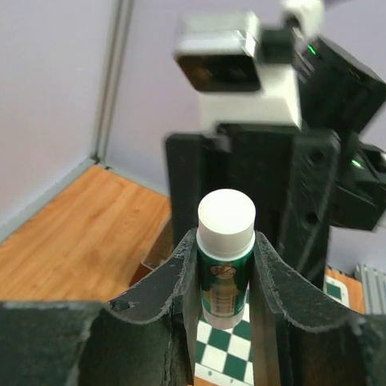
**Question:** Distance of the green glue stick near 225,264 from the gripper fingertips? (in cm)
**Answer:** About 3.8 cm.

